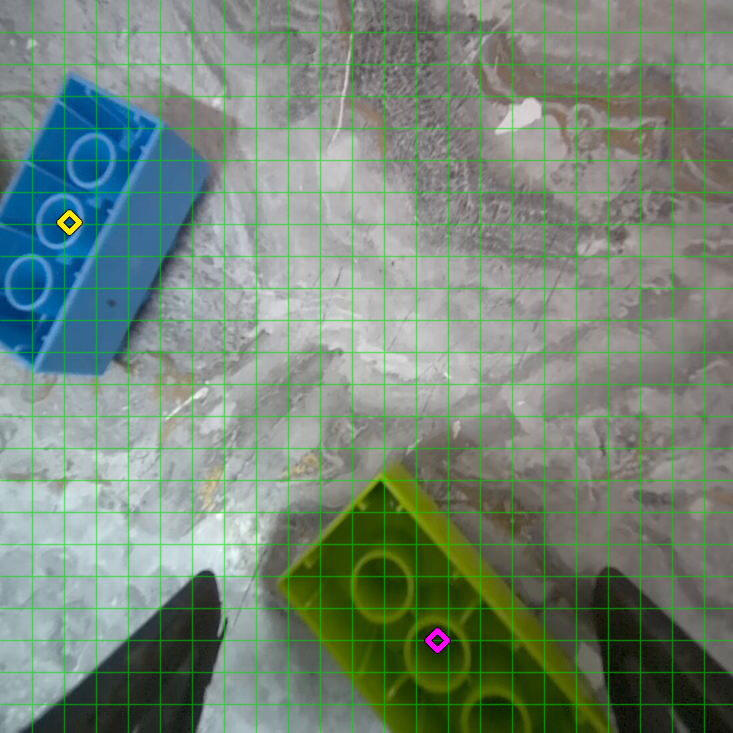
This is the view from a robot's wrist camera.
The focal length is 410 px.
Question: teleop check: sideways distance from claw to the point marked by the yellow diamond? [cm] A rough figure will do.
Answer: left 9 cm

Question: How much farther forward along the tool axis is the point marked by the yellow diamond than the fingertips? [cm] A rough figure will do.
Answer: around 5 cm

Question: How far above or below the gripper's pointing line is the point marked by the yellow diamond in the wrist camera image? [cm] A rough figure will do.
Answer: up 7 cm

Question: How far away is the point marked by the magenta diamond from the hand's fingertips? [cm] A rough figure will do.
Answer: around 1 cm

